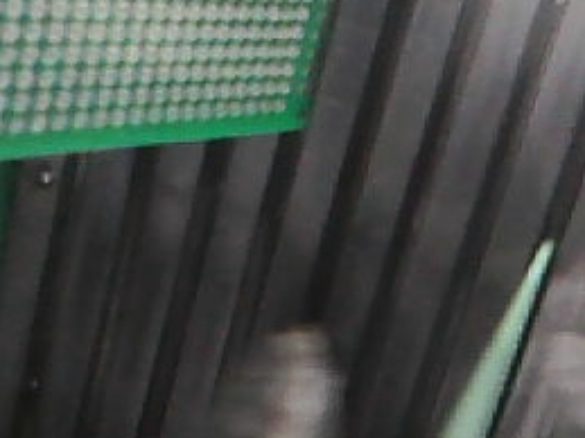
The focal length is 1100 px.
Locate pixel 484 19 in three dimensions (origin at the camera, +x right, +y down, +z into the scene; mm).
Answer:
(25, -26, 143)

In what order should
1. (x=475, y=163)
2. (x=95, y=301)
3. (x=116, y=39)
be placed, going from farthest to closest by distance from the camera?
(x=95, y=301) → (x=475, y=163) → (x=116, y=39)

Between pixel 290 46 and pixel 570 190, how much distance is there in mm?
43

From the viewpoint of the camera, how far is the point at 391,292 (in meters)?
0.160

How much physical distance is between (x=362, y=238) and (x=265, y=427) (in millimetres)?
58

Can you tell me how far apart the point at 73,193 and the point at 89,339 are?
0.075ft

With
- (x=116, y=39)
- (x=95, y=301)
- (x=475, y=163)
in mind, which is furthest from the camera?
(x=95, y=301)

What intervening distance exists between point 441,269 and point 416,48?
0.104 ft

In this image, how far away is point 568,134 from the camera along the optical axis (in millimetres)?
144

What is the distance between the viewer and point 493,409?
162mm

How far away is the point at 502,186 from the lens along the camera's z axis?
5.87 inches

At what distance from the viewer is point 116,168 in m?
0.163

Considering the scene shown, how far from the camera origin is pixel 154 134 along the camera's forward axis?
0.436 feet

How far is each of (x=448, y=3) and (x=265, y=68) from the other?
25 millimetres

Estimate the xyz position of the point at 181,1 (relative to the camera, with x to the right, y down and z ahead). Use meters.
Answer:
(-0.012, -0.025, 0.126)

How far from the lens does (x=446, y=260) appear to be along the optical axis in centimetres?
15.4

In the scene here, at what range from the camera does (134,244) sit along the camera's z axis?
0.167 metres

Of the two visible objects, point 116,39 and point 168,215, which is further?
point 168,215

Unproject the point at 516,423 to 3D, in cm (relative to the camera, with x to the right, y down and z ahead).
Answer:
(3.3, 3.0, 16.1)

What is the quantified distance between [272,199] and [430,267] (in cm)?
2.5

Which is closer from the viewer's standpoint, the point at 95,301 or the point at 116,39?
the point at 116,39

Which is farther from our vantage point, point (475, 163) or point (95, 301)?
point (95, 301)

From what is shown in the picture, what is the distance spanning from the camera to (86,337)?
17.3 centimetres
